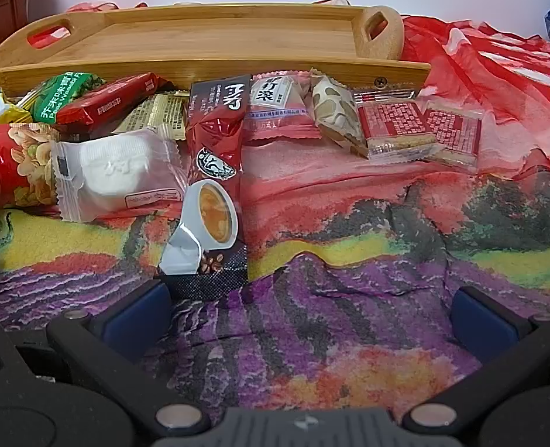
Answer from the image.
The estimated depth of the spot at (267,398) from the camera is 12.9 cm.
The Euclidean distance from the spot at (182,13) to the spot at (357,100) measures 32.9 cm.
The distance separating the spot at (538,368) and the spot at (169,205) is roughly 16.1 cm.
The spot at (497,385) and the spot at (169,205) differ in depth, and the closer of them is the spot at (497,385).
From the camera's viewpoint, the closer of the spot at (357,100) and the spot at (538,368) is the spot at (538,368).
The camera sees the spot at (206,64) at a depth of 26.6 cm.
The range from the camera to the spot at (182,13) is 47.9 cm.
